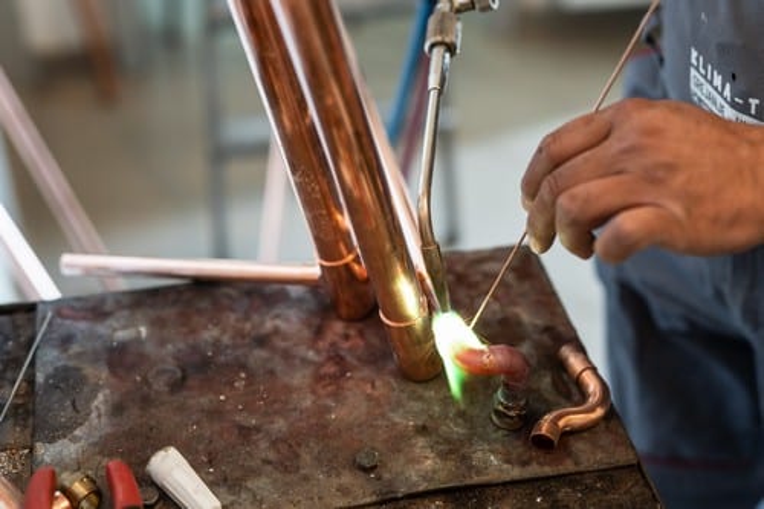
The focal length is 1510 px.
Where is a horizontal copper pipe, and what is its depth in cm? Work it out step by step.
Position in the image: (188, 268)
Endpoints: (60, 262), (320, 274)
Span in pixels = √((320 - 60)² + (274 - 262)²) = 260 px
Real span ≈ 18.9 cm
Distance = focal length · real span / span in pixels = 1510 · 18.9 / 260 = 109.8 cm
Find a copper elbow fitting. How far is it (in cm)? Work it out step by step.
Position in the image: (573, 413)
Endpoints: (552, 448), (590, 361)
Span in pixels = √((590 - 552)² + (448 - 361)²) = 95 px
Real span ≈ 6.1 cm
Distance = focal length · real span / span in pixels = 1510 · 6.1 / 95 = 97.0 cm
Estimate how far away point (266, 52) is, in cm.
95.2
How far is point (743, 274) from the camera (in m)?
1.111
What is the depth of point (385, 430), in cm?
96.7
